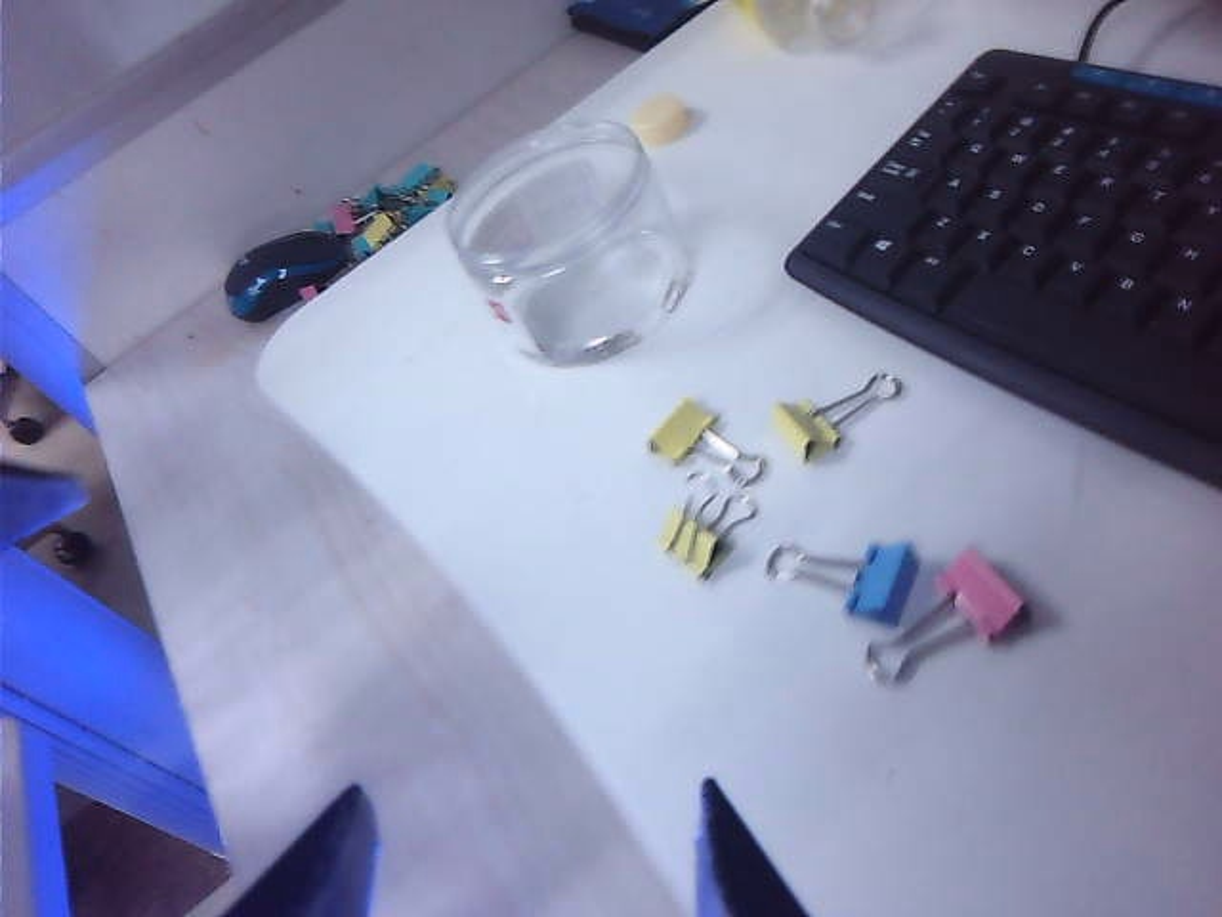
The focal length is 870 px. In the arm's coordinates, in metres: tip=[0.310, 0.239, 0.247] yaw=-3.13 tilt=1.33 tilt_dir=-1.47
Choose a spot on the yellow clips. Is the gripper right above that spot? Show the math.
Yellow clips: at (697, 537)
Spot straight below the gripper: below the image
Offset right in the image ~ -0.019 m
Offset up in the image ~ 0.162 m
Image right, in the arm's axes = (cos(yaw), sin(yaw)) = (cos(-3.13), sin(-3.13)) = (-1.000, -0.012)
Image up, in the arm's axes = (-sin(yaw), cos(yaw)) = (0.012, -1.000)
Move = offset right * image right + offset up * image up = -0.019 * (-1.000, -0.012) + 0.162 * (0.012, -1.000) = (0.021, -0.162) m
New position = tip + move = (0.310, 0.239) + (0.021, -0.162) = (0.331, 0.077) m
Distance to move = sqrt(0.021**2 + (-0.162)**2) = 0.163 m
Lined up (within 0.02 m)? 0.163 >= 0.02, so no
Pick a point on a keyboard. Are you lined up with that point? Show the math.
Keyboard: at (1072, 211)
Spot straight below the gripper: below the image
Offset right in the image ~ 0.136 m
Offset up in the image ~ 0.254 m
Image right, in the arm's axes = (cos(yaw), sin(yaw)) = (cos(-3.13), sin(-3.13)) = (-1.000, -0.012)
Image up, in the arm's axes = (-sin(yaw), cos(yaw)) = (0.012, -1.000)
Move = offset right * image right + offset up * image up = 0.136 * (-1.000, -0.012) + 0.254 * (0.012, -1.000) = (-0.133, -0.256) m
New position = tip + move = (0.310, 0.239) + (-0.133, -0.256) = (0.177, -0.017) m
Distance to move = sqrt((-0.133)**2 + (-0.256)**2) = 0.288 m
Lined up (within 0.02 m)? 0.288 >= 0.02, so no
